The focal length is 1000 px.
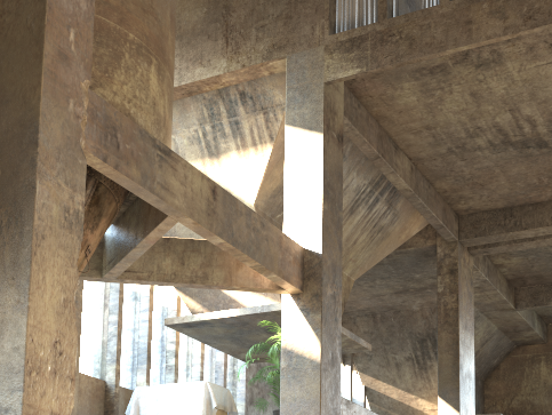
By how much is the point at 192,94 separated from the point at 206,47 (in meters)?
0.75

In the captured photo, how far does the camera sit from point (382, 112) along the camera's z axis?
17.5 m

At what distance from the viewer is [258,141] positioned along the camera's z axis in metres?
16.7

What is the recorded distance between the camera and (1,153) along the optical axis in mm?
8092

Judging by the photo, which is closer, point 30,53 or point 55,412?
point 55,412

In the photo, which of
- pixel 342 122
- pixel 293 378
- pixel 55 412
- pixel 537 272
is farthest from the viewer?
pixel 537 272

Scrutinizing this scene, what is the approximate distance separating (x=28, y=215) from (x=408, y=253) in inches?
600

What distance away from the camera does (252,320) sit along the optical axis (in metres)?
17.4

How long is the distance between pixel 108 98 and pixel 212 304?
761cm

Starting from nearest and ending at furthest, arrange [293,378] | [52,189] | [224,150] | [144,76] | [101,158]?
[52,189], [101,158], [144,76], [293,378], [224,150]

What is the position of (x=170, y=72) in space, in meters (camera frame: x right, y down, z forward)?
(-1.24, -1.55, 12.33)

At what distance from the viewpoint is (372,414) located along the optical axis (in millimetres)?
16020

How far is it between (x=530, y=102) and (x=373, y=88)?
2569 mm

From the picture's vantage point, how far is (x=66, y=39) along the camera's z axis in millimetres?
8547

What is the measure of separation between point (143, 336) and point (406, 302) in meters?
9.22

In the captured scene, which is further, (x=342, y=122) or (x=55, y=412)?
(x=342, y=122)

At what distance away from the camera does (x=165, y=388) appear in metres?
16.0

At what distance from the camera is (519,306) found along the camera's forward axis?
1025 inches

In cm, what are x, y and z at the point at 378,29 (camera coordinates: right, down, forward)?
(140, -241, 1525)

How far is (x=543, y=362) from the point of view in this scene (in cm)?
2902

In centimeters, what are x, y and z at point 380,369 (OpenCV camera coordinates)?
(283, 432, 2728)

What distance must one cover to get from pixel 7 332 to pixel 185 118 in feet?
32.4
